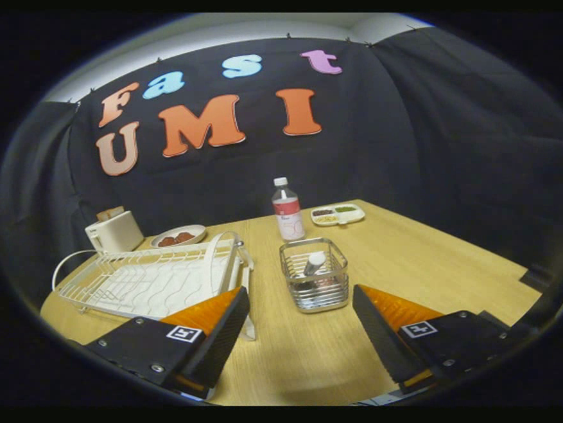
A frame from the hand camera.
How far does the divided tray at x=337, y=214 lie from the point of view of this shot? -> 60.3 cm
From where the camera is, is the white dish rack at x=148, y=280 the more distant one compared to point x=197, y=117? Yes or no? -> no
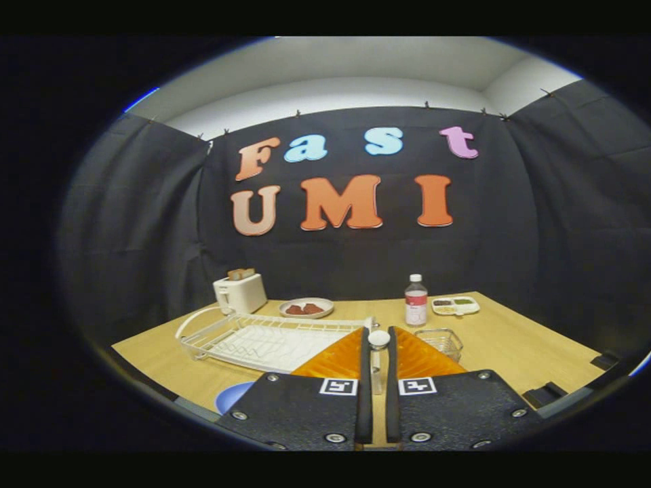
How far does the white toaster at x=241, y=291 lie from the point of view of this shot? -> 70.8 cm
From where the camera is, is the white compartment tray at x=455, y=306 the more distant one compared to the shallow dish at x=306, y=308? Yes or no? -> no
